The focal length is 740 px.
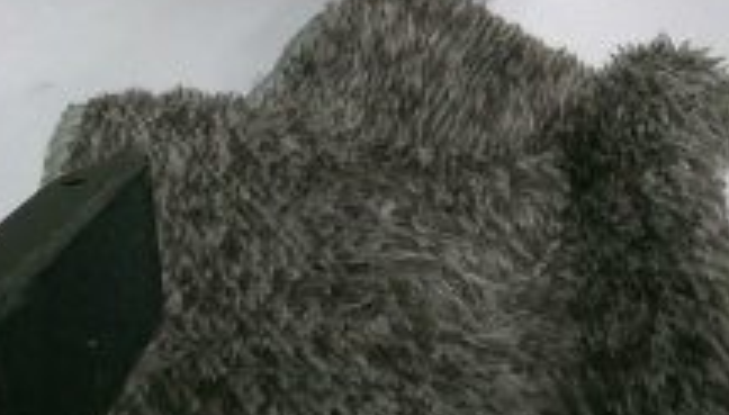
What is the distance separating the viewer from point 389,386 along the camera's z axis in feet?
0.372

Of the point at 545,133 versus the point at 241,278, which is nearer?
the point at 241,278

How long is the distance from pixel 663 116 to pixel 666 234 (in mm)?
24

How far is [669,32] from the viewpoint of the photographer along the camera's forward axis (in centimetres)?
20.6

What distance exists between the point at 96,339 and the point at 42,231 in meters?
0.014

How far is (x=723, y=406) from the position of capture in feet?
0.349

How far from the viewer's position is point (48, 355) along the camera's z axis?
71 mm

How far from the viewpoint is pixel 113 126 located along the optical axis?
0.136 meters

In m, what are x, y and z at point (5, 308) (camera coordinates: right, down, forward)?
(-0.030, 0.008, 0.064)

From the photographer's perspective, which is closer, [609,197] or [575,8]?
[609,197]

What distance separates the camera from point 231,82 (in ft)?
0.624

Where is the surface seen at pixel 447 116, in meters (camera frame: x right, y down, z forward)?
(0.019, -0.021, 0.166)

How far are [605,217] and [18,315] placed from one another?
10.4cm

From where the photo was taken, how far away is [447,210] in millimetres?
147

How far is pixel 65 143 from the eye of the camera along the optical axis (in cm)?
12.2

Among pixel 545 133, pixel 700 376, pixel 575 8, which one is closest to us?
pixel 700 376

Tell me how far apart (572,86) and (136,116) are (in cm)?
9.5

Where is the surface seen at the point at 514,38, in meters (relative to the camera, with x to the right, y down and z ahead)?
(0.036, -0.040, 0.171)

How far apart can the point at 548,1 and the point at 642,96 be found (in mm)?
83

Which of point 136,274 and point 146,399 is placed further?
point 146,399

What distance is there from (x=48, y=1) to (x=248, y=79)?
61 mm

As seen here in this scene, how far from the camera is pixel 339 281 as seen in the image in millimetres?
124

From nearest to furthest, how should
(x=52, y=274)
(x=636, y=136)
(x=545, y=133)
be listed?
(x=52, y=274), (x=636, y=136), (x=545, y=133)
